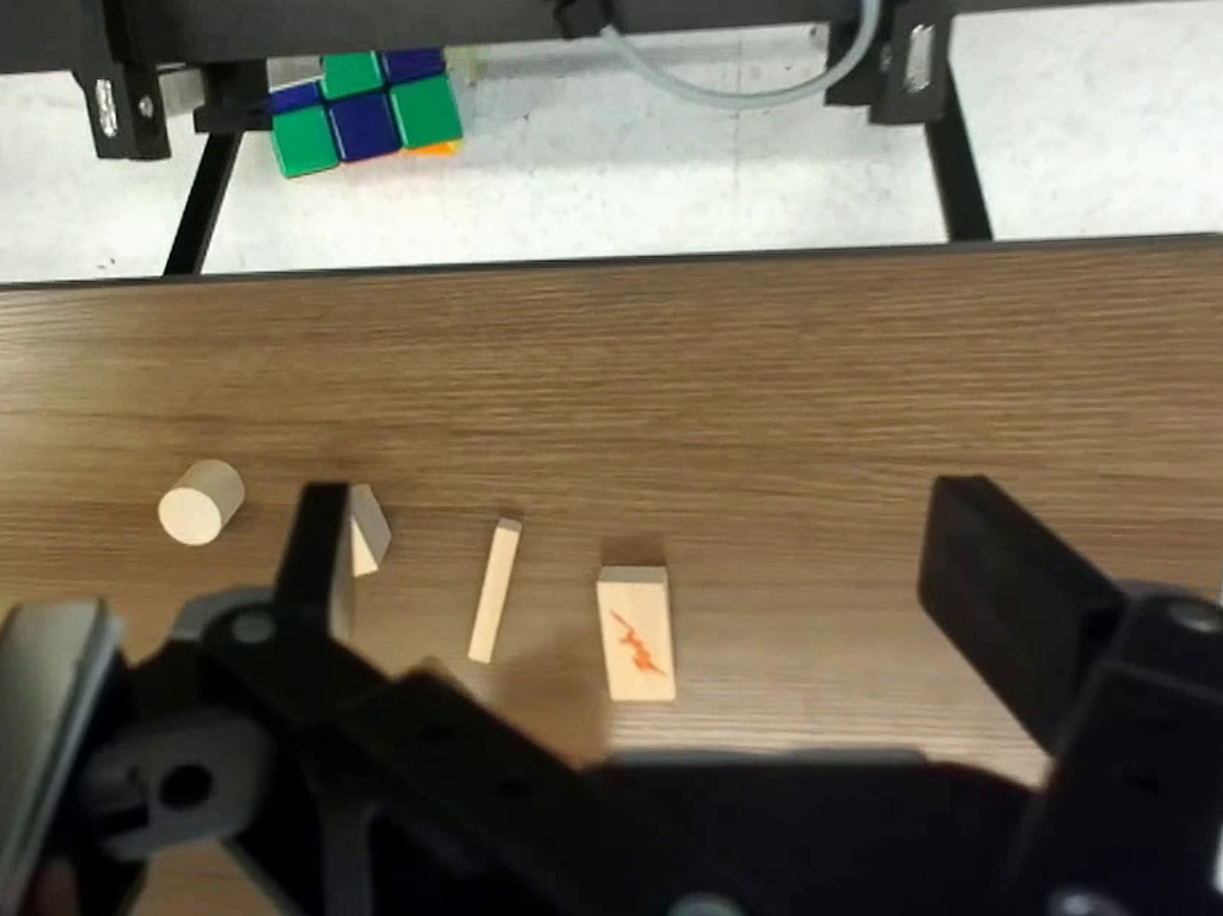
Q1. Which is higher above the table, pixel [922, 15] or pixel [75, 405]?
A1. Pixel [922, 15]

